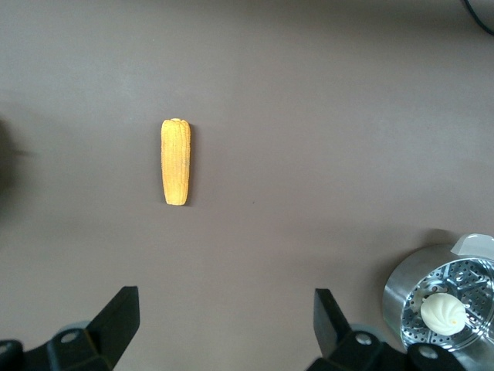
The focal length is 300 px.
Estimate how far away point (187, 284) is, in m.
0.600
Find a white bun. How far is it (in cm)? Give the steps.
Pixel: (442, 311)
Edge pixels: (443, 293), (443, 335)
Size in pixels = 335 − 293 = 42 px
Physical size ≈ 7.8 cm
Distance = focal length × physical size / size in pixels = 300 × 7.8 / 42 = 55.7 cm
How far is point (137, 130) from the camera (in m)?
0.559
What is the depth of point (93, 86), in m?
0.548
